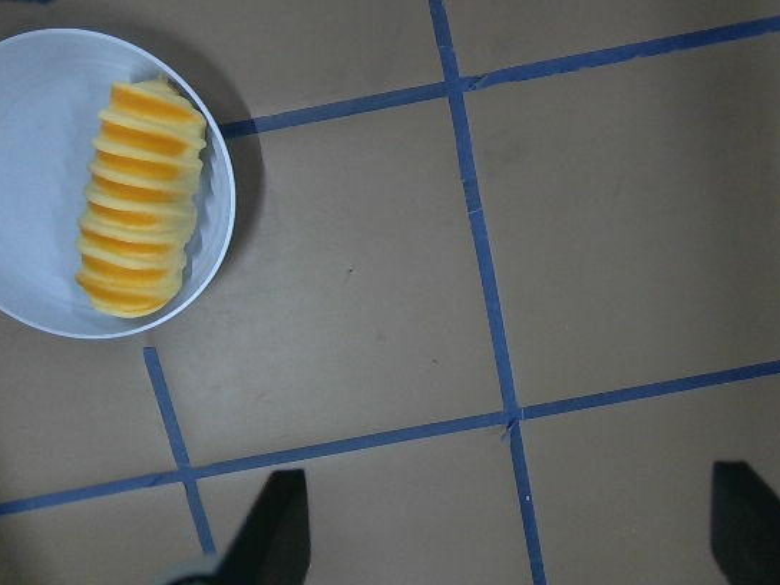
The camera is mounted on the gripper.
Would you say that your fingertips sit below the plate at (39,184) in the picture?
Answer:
Yes
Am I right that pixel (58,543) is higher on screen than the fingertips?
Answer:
No
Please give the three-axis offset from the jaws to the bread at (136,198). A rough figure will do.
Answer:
Left 21 centimeters, then up 6 centimeters, then forward 26 centimeters
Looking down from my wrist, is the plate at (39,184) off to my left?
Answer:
Yes
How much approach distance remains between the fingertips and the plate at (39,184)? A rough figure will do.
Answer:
30 centimeters
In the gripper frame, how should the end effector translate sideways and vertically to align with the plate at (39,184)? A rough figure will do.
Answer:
Left 30 centimeters, then up 6 centimeters
